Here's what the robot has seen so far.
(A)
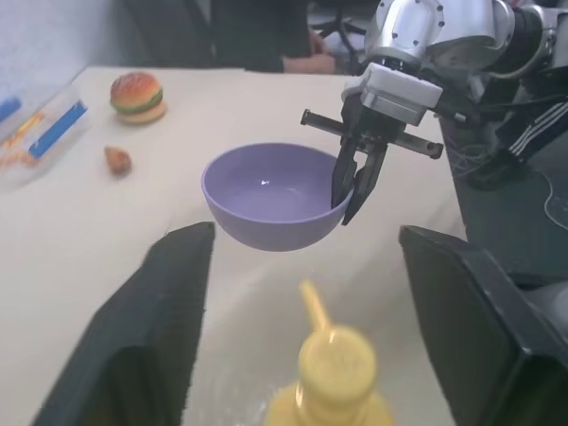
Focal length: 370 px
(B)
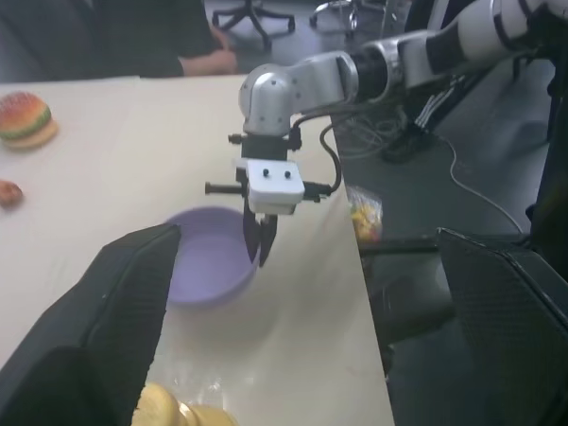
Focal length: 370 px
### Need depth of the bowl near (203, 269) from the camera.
~39.4cm

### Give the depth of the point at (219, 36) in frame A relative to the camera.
~94.5cm

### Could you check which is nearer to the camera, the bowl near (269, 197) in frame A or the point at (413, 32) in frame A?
the point at (413, 32) in frame A

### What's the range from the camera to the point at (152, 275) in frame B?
~7.7cm

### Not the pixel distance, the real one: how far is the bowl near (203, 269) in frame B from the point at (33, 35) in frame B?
~85.1cm

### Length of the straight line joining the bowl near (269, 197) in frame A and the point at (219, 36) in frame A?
~74.8cm

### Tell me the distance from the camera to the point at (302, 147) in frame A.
~35.8cm

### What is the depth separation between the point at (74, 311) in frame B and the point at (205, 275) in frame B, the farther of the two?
~33.0cm

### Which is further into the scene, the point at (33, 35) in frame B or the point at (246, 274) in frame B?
the point at (33, 35) in frame B

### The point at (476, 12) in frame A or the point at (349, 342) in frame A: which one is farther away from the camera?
the point at (476, 12) in frame A

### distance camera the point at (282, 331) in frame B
~39.8cm

